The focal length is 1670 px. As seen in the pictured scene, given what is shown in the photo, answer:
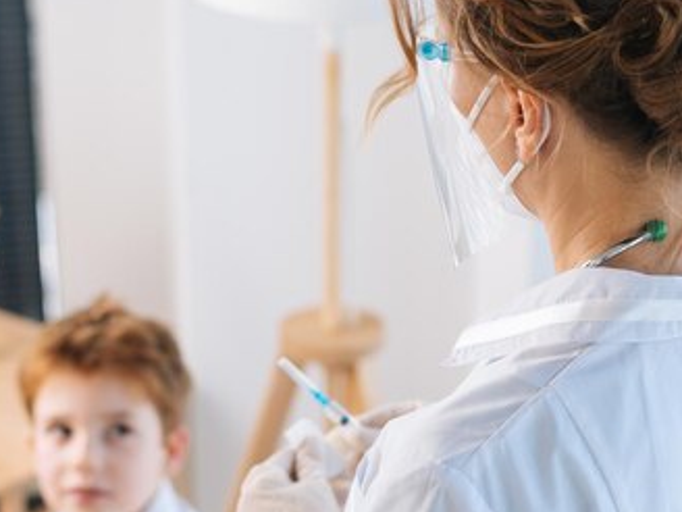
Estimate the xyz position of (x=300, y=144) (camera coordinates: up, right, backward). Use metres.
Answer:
(0.19, -0.07, -2.86)

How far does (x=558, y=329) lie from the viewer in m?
1.17

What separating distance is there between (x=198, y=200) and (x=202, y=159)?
0.25 feet

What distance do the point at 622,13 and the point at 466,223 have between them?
33 centimetres

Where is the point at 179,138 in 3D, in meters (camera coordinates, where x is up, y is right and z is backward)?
(0.20, -0.28, -2.87)

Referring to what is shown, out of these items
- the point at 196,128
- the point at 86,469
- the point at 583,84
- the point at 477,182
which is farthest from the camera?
the point at 196,128

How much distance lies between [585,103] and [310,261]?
1.81 metres

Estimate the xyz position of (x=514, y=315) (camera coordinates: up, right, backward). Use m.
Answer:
(-0.04, 0.13, -1.22)

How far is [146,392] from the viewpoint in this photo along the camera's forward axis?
2009 mm

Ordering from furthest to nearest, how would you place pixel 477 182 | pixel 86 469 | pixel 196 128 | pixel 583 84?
pixel 196 128, pixel 86 469, pixel 477 182, pixel 583 84

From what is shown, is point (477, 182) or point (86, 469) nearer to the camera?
point (477, 182)

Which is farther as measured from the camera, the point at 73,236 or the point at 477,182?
the point at 73,236

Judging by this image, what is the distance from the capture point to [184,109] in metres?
2.81

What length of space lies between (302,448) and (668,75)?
55 cm

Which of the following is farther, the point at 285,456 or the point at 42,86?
the point at 42,86

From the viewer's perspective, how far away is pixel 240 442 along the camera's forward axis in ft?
9.91

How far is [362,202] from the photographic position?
2900 millimetres

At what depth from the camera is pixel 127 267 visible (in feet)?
10.3

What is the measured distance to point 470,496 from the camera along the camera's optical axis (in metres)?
1.09

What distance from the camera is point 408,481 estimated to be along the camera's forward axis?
112 centimetres

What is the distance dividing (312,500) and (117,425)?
0.60 metres

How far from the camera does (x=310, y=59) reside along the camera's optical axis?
2802 mm

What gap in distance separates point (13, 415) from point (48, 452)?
80 cm
